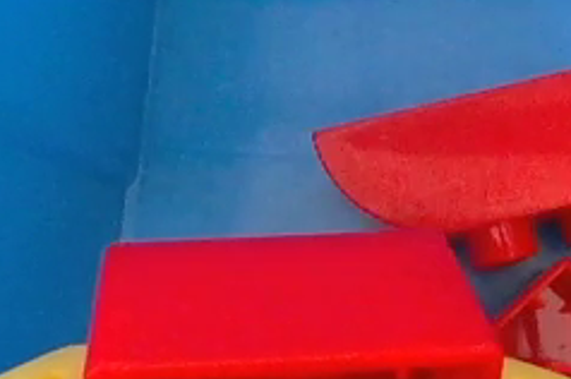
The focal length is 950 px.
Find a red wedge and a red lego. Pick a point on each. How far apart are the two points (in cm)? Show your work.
Red wedge: pixel (493, 152), depth ≈ 13.5 cm
Red lego: pixel (286, 332), depth ≈ 7.0 cm
Difference across the image ≈ 3.1 cm
Depth difference = 13.5 - 7.0 = 6.5 cm
Distance = √(difference across the image² + depth difference²) = √(3.1² + 6.5²) = 7.2 cm
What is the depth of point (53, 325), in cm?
14.5
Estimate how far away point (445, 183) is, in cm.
13.5
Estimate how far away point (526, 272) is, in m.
0.15
